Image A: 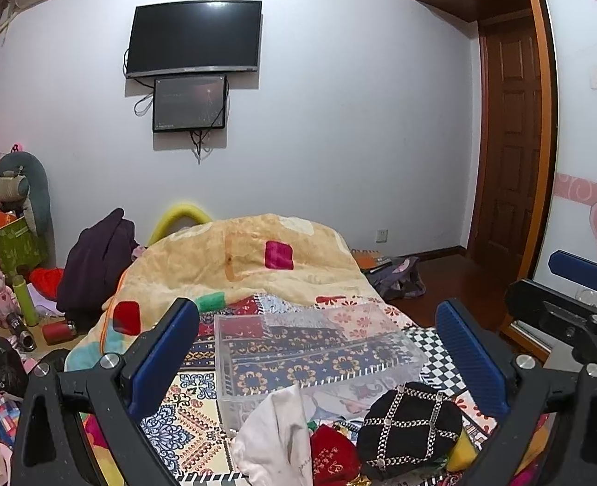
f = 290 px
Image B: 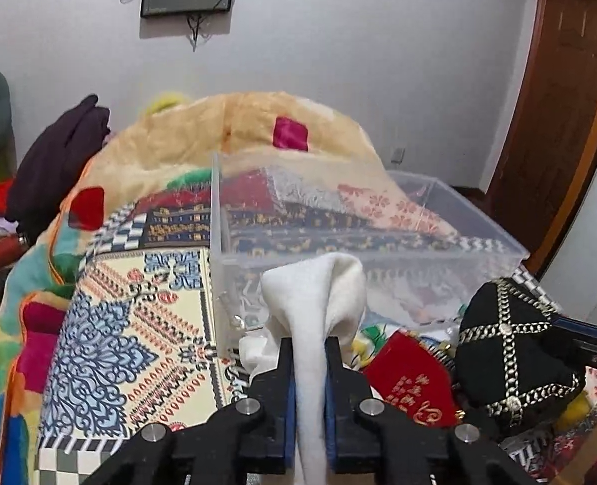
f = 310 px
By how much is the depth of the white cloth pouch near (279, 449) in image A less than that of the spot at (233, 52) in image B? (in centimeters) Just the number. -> 100
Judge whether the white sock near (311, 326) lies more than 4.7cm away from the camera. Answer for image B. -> yes
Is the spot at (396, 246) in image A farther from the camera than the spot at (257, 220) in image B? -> yes
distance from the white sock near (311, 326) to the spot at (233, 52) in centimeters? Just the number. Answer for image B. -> 146
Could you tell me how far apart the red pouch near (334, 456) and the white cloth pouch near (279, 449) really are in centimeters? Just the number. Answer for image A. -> 6
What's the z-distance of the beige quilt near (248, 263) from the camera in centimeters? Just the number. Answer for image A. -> 79
